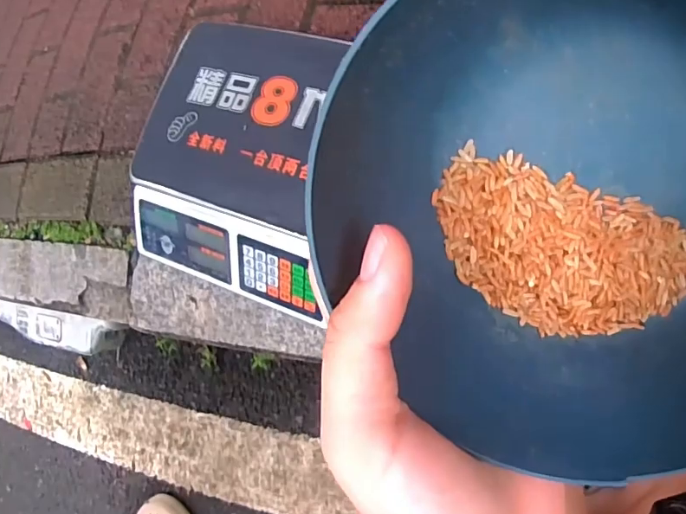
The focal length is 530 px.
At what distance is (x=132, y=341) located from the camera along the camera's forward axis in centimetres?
97.6

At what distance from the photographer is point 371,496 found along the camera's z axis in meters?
0.12

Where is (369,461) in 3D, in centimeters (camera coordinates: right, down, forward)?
(0.5, 4.8, 12.0)

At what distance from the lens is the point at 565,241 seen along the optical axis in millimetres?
172

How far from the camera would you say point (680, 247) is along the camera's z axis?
16.0 centimetres

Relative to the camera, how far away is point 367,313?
4.89 inches

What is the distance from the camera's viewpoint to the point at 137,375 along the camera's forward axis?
0.96m

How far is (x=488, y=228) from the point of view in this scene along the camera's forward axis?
180 mm

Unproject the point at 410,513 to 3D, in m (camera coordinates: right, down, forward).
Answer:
(0.014, 0.062, 0.118)

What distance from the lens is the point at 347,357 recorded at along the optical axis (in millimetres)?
124

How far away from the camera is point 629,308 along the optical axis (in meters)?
0.17
